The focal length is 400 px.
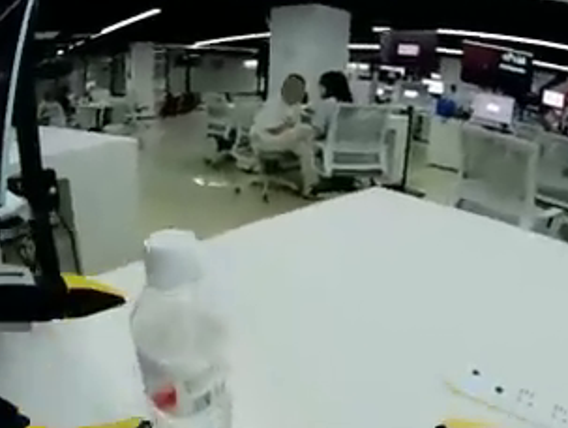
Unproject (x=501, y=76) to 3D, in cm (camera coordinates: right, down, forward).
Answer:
(175.4, -116.6, 274.0)

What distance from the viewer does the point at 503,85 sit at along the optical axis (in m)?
2.763

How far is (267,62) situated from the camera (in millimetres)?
5497

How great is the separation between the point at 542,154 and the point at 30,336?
3126 mm

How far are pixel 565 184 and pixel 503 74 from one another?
102.3cm

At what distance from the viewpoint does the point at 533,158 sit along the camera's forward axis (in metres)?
1.491

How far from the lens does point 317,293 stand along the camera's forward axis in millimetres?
508

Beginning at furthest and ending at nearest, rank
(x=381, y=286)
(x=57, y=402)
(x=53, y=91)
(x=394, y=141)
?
(x=53, y=91), (x=394, y=141), (x=381, y=286), (x=57, y=402)

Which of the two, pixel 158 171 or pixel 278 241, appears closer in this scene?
pixel 278 241

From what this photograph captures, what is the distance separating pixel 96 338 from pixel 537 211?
195.7 centimetres

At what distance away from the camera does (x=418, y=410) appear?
30.9cm

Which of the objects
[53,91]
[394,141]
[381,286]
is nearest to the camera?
[381,286]

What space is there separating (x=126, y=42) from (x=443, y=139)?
15.307 ft

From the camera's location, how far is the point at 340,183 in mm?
3308

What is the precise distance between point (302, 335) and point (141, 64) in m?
5.683

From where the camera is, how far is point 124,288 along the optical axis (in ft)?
1.646

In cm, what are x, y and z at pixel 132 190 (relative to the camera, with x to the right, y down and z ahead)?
(-78.2, -13.2, 193.8)

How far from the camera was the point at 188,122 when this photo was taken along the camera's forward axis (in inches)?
202.42

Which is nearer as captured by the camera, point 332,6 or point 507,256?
point 507,256

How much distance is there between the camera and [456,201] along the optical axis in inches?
75.82

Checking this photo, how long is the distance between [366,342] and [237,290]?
18.8cm

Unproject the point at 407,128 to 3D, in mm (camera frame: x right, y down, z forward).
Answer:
(1122, -795, 3437)

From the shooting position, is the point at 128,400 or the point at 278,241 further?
the point at 278,241
